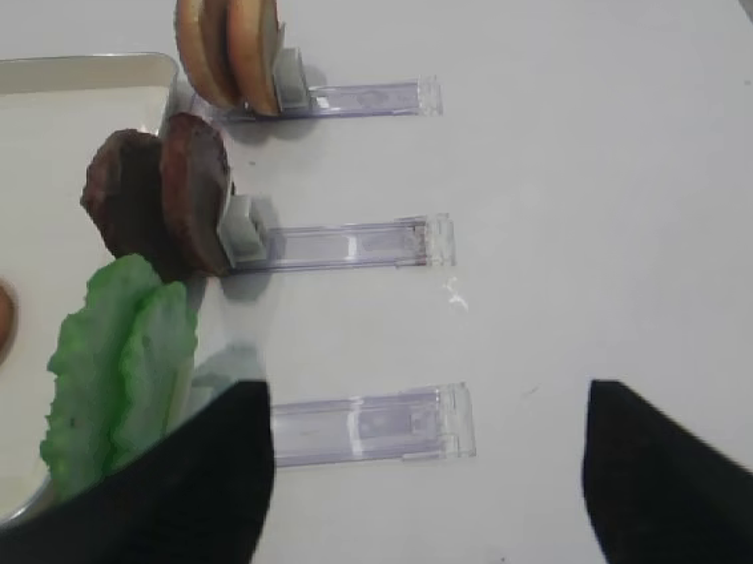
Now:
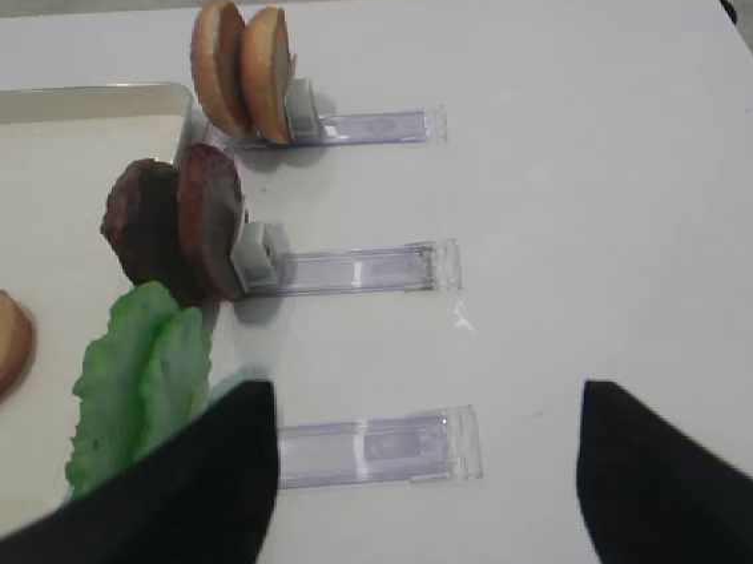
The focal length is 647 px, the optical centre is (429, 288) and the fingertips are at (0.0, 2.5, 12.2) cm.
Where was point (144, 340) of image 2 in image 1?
[124, 315]
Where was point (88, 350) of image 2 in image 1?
[64, 325]
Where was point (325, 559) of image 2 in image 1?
[317, 538]
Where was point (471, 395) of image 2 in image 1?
[464, 372]
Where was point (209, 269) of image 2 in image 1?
[194, 243]
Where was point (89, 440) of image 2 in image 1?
[66, 418]
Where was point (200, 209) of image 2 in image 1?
[184, 180]
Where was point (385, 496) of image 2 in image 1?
[377, 475]
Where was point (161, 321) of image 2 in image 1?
[143, 295]
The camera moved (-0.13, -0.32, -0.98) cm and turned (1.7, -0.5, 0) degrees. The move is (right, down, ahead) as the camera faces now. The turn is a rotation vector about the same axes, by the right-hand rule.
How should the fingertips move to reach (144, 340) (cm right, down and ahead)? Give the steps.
In image 1: (124, 315)
Lens distortion: small
Without the rotation = (124, 315) rotated by (-1.7, 0.5, 0) degrees = (130, 334)
Parallax in x = 130 − 144 = -14 px
Pixels from centre = 130 − 429 = -299 px
Depth = (focal length × move right − pixels from centre × move ahead) / parallax = (647 × (-0.13) − (-299) × (-0.98)) / (-14) = (-84.11 − 293.02) / (-14) = -377.13 / (-14) = 26.9 cm
Right of the camera = (x − centre x) × depth / focal length = (144 − 429) × 26.9 / 647 = -11.8 cm
Down from the camera = (y − centre y) × depth / focal length = (340 − 288) × 26.9 / 647 = 2.2 cm
Offset = (right, down, depth) − fingertips = (-11.8, 2.2, 26.9) − (0.0, 2.5, 12.2) = (-11.8, -0.3, 14.7) cm
Would the fingertips close on that exact spot? no
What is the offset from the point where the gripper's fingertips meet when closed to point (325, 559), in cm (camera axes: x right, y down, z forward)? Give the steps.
In image 1: (317, 538)
Lens distortion: small
Without the rotation = (317, 538) rotated by (-1.7, 0.5, 0) degrees = (321, 560)
Parallax in x = 321 − 325 = -4 px, too small to triangulate
Depth by eye ≈ 31.8 cm
Right of the camera = (x − centre x) × depth / focal length = (325 − 429) × 31.8 / 647 = -5.1 cm
Down from the camera = (y − centre y) × depth / focal length = (559 − 288) × 31.8 / 647 = 13.3 cm
Offset = (right, down, depth) − fingertips = (-5.1, 13.3, 31.8) − (0.0, 2.5, 12.2) = (-5.1, 10.8, 19.6) cm
Would the fingertips close on that exact spot? no
